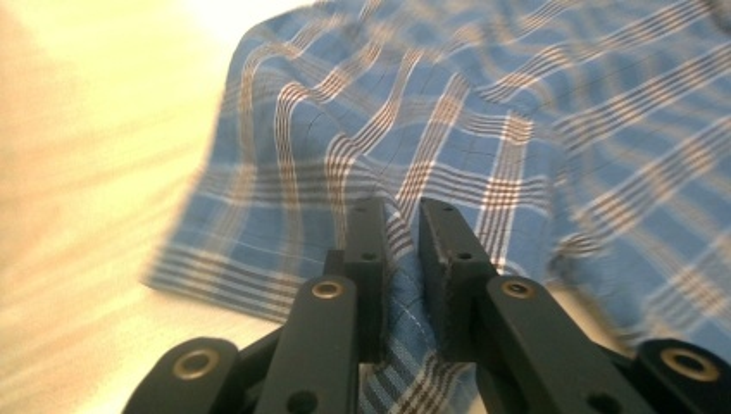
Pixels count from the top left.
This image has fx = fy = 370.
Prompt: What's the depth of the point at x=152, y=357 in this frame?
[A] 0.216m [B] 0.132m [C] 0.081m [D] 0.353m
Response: B

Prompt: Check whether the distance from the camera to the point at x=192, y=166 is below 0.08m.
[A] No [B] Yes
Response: A

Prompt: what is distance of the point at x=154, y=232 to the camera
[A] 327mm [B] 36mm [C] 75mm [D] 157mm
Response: D

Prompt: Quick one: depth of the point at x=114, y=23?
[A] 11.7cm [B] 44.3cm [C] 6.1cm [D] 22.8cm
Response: D

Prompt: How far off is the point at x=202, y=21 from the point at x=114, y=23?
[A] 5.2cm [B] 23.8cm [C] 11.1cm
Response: A

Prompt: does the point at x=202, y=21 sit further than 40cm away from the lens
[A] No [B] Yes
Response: A

